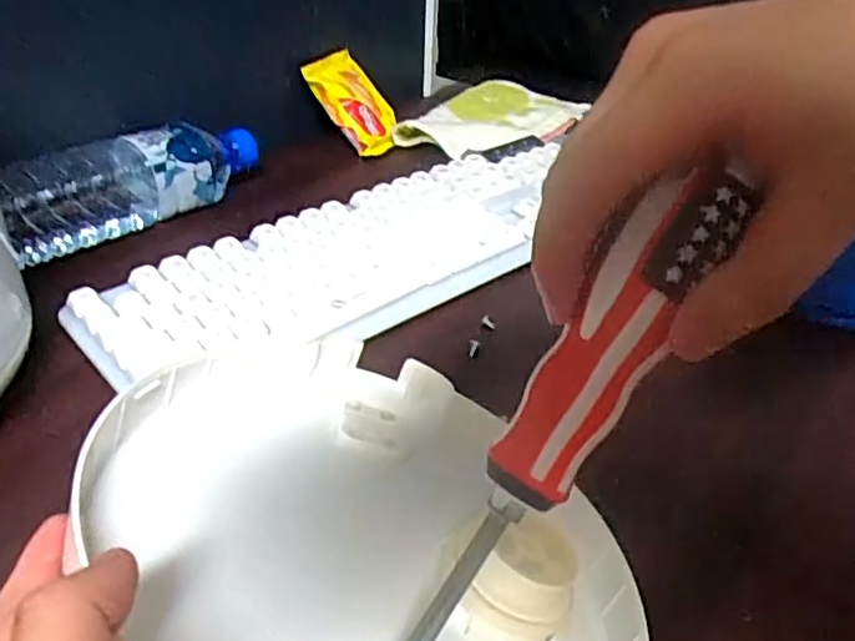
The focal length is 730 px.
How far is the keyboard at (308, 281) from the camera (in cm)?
50.0
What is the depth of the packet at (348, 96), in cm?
67.2
